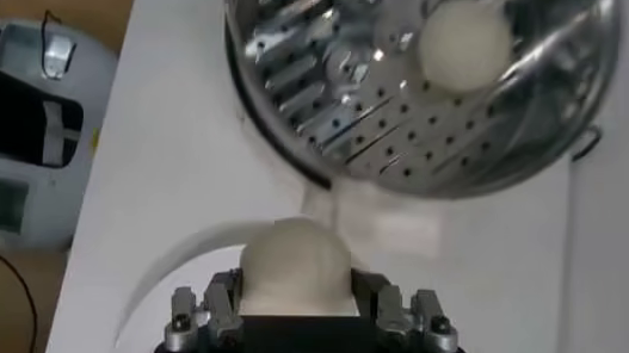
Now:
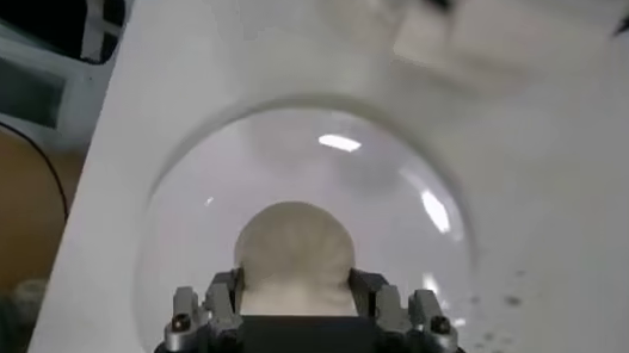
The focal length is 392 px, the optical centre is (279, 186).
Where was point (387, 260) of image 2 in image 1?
out of view
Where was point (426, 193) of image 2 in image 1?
hidden
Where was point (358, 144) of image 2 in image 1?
hidden
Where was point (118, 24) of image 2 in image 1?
[77, 130]
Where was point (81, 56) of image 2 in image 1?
[43, 162]
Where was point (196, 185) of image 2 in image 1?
[158, 318]
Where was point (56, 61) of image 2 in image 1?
[18, 169]
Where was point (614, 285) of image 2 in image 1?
out of view
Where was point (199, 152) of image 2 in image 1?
[159, 290]
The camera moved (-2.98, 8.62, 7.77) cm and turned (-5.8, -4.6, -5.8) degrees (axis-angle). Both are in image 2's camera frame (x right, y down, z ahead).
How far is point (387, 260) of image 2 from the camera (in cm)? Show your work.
Same point in image 1: out of view, so can't triangulate
Estimated depth ≈ 37.4 cm
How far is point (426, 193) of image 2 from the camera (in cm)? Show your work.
Same point in image 1: hidden, so can't triangulate
Estimated depth ≈ 36.3 cm
